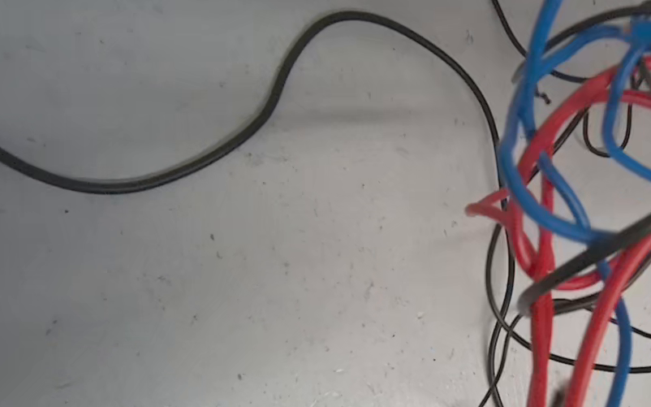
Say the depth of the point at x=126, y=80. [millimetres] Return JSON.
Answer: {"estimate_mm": 215}
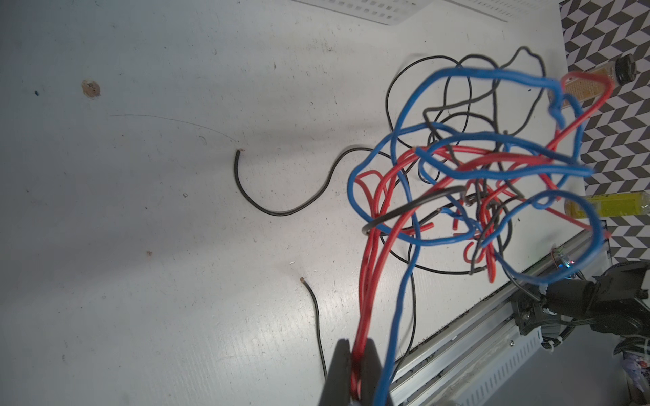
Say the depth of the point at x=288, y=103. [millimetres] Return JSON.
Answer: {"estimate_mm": 244}
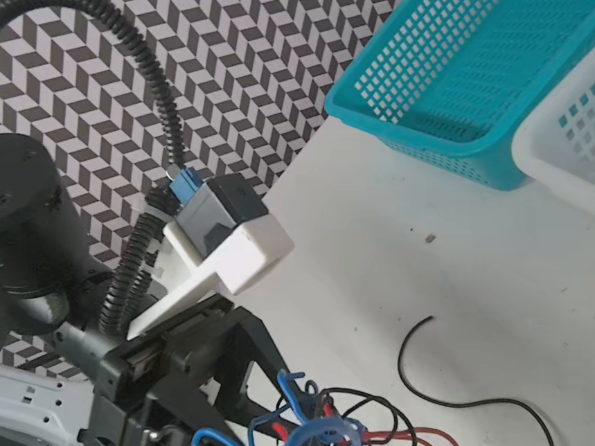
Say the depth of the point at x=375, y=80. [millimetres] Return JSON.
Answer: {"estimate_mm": 651}
